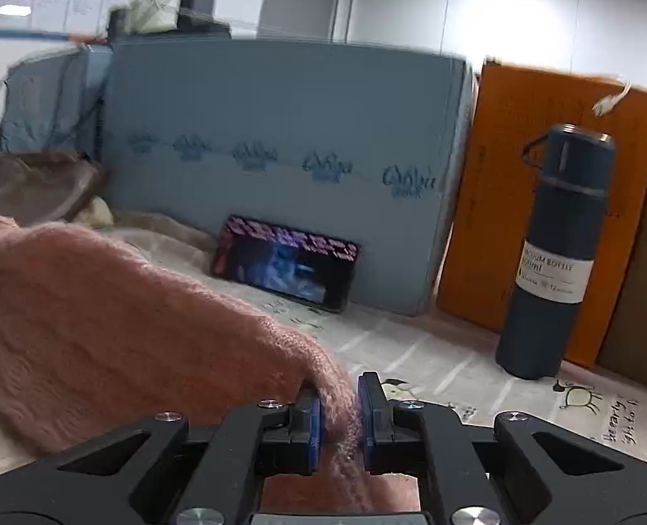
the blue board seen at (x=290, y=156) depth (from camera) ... 501 millimeters
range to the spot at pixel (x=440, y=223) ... 466 millimeters
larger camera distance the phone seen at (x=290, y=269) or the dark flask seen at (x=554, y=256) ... the phone
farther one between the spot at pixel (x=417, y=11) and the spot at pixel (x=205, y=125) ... the spot at pixel (x=417, y=11)
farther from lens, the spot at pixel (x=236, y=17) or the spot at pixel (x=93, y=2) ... the spot at pixel (x=236, y=17)
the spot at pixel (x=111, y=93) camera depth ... 567 millimeters
